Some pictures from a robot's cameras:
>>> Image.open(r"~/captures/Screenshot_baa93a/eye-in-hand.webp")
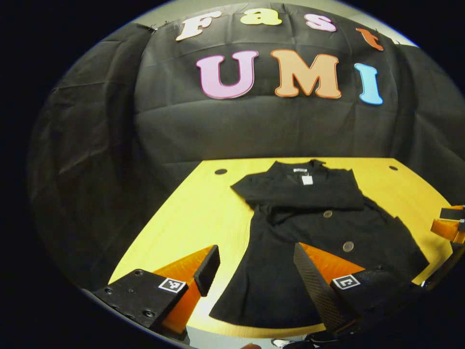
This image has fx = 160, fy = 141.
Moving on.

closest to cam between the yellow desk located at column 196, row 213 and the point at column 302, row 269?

point at column 302, row 269

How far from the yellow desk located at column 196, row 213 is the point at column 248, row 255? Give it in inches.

7.5

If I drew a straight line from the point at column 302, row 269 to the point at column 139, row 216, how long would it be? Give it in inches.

31.5

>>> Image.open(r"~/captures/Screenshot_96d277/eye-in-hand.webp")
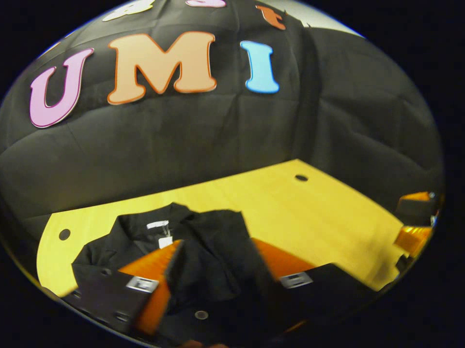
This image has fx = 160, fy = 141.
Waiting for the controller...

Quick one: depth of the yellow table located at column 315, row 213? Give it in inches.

14.3

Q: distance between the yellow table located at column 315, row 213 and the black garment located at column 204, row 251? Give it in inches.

12.1

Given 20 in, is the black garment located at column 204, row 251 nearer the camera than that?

Yep.

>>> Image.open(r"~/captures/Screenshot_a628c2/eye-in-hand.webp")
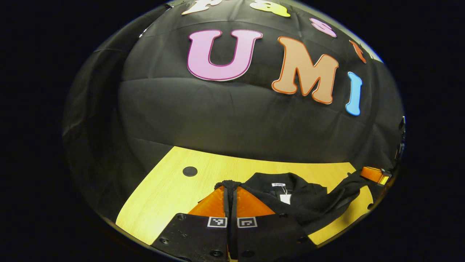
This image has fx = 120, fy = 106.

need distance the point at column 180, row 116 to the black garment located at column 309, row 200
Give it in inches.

23.2

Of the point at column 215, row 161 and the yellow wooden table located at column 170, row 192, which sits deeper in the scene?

point at column 215, row 161

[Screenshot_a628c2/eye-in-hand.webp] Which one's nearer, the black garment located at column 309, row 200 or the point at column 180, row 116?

black garment located at column 309, row 200

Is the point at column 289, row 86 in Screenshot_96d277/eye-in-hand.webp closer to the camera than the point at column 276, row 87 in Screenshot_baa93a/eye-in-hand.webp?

Yep.

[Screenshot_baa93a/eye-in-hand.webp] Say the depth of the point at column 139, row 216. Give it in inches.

26.0

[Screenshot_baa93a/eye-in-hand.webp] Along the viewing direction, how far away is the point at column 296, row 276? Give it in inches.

6.8

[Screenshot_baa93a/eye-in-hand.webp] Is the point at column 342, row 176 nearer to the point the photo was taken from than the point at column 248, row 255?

Nope.

